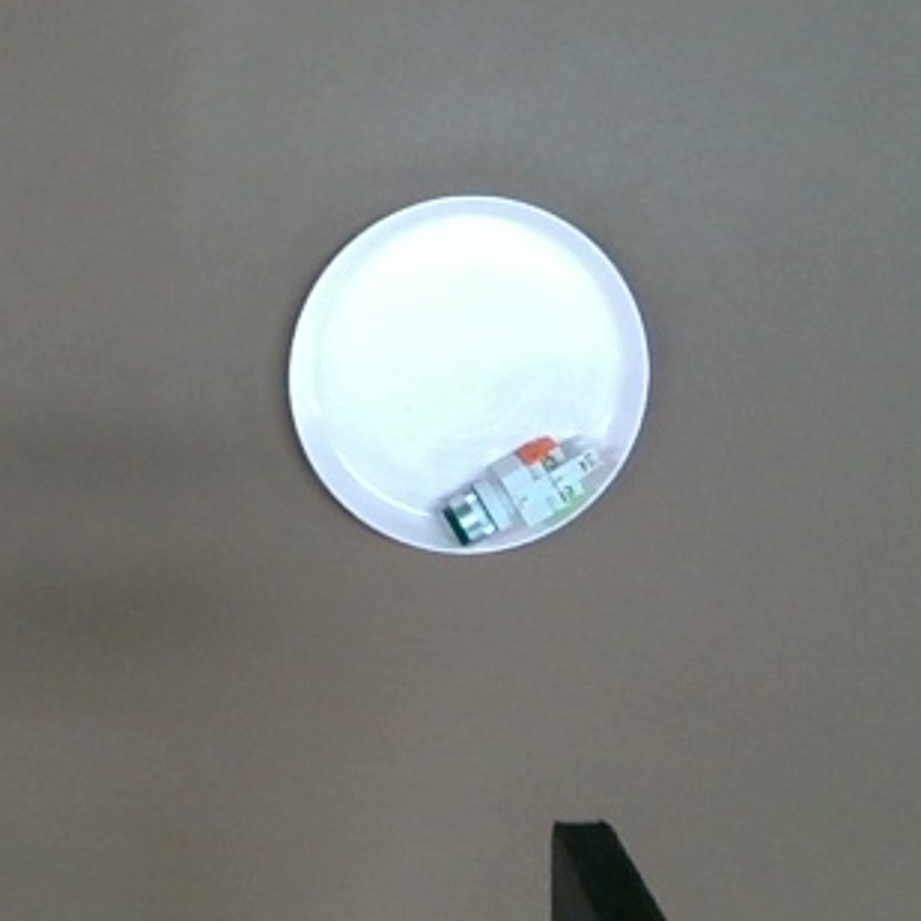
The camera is 60.7 centimeters above the table.
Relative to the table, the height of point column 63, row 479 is 0.0 centimeters.
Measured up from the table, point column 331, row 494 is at 1.6 centimeters.
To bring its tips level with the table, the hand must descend 45.3 centimeters.
